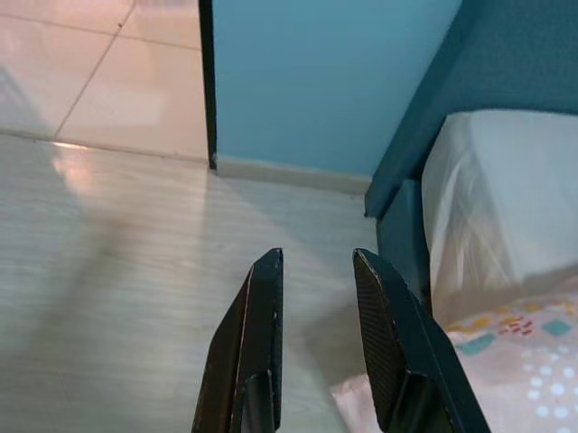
Q1. I'd like the distance from the camera to the spot at x=67, y=146. Answer in millimetres.
A1. 985 mm

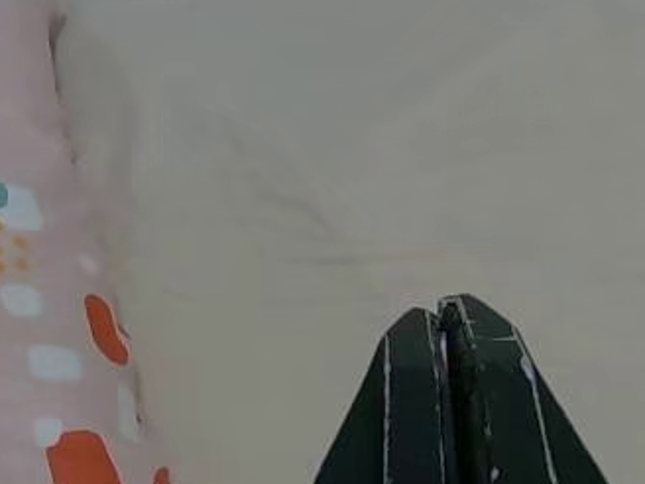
Q2. I'd like the distance from the camera to the spot at x=628, y=142. Answer in millimetres.
A2. 520 mm

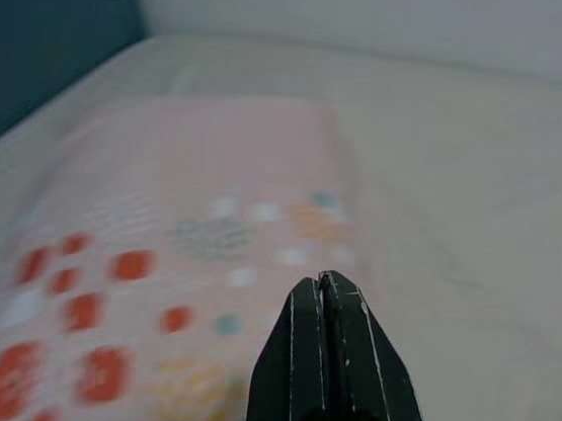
Q3. I'd like the distance from the camera to the spot at x=412, y=302. Answer in millimetres.
A3. 437 mm

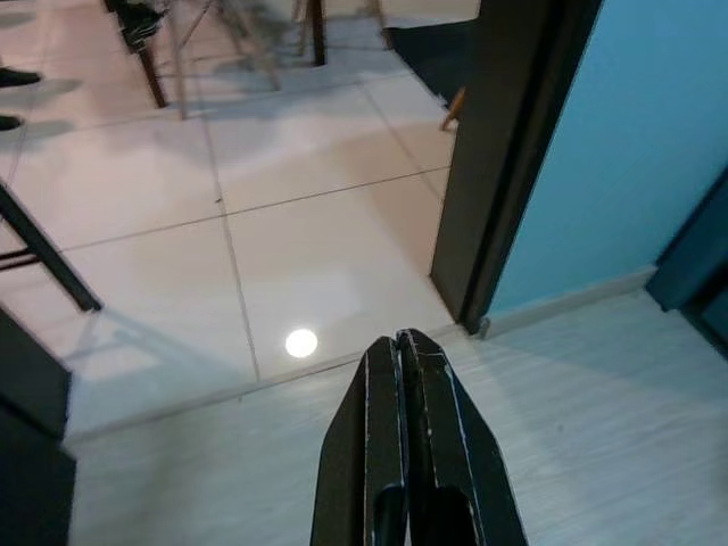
Q4. I'd like the distance from the camera to the spot at x=163, y=344. Answer in millimetres.
A4. 938 mm

